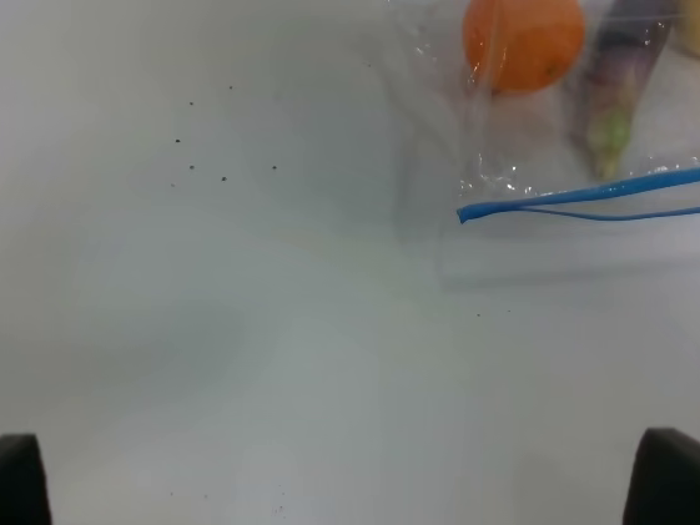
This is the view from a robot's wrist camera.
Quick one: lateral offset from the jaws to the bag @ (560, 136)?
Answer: Right: 4.8 in.
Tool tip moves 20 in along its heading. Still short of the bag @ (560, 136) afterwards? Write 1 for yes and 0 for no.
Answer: 0
